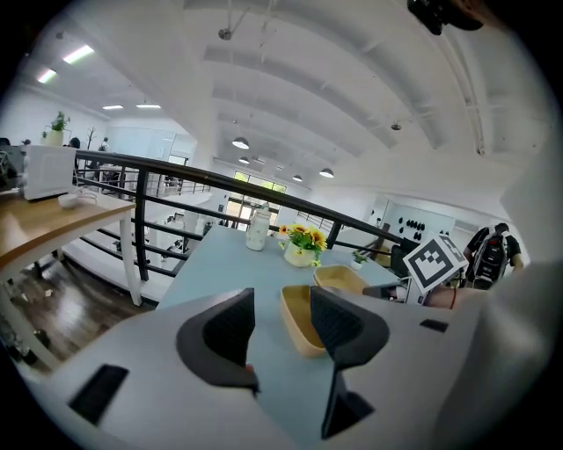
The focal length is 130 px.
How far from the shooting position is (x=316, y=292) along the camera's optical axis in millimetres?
86

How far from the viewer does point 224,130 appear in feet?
13.976

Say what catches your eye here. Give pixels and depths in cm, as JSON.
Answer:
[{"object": "flat container", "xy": [301, 318], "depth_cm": 25.7}]

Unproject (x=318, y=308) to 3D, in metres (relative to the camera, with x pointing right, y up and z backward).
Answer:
(0.026, -0.058, -0.083)

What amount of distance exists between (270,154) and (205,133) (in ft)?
9.086

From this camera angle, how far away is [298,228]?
526mm

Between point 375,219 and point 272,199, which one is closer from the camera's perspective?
point 272,199

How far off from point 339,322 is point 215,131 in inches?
234.45

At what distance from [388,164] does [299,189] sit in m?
4.109

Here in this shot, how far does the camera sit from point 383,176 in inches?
138.73

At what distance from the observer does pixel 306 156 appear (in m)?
5.156

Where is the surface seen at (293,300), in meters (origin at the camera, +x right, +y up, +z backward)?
(0.031, -0.182, -0.301)

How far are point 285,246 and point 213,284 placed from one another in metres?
0.298

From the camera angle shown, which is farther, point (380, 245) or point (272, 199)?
point (380, 245)

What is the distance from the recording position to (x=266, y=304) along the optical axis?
0.928ft

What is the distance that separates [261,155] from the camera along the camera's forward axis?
5.589 m

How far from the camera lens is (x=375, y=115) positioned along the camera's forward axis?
2363mm

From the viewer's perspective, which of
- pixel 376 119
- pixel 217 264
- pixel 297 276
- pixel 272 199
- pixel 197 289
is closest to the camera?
pixel 197 289
